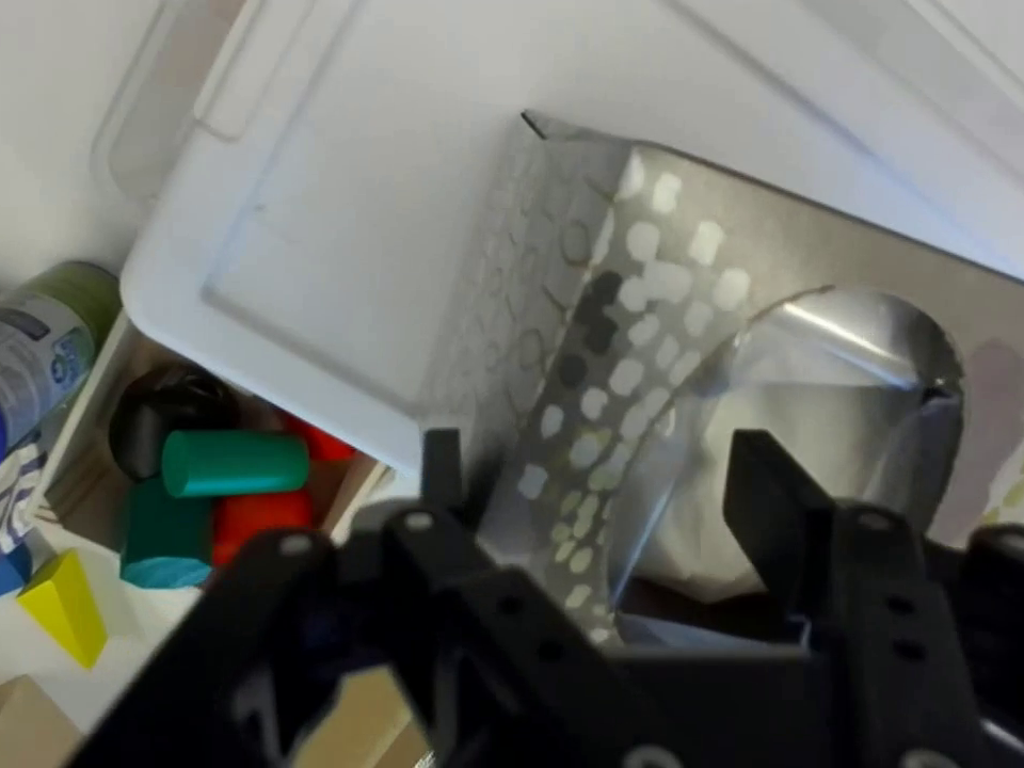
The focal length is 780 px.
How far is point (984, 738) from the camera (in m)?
0.073
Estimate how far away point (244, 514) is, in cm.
37.4
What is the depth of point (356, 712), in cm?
42.2
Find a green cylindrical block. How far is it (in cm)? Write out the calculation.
Position in the image: (224, 462)
Opposite edges: (161, 465), (308, 461)
Apparent span = sqrt((308 - 161)^2 + (465 - 461)^2) = 147 px
Real span: about 6.5 cm
Distance = focal length * real span / apparent span = 780 * 6.5 / 147 = 34.5 cm
